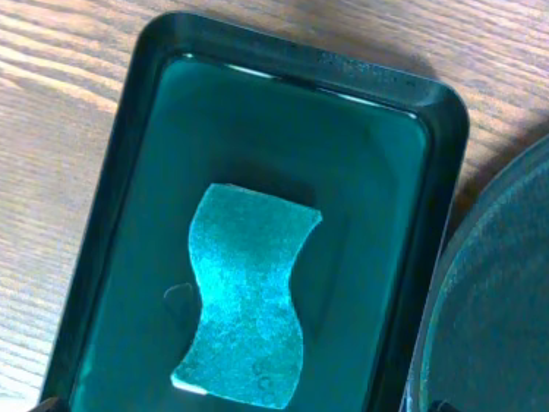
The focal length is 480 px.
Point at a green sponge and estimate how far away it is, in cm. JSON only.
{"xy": [252, 227], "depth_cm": 26.4}
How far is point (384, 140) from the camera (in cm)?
29.5
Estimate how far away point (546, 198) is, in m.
0.30
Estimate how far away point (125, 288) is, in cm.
28.7
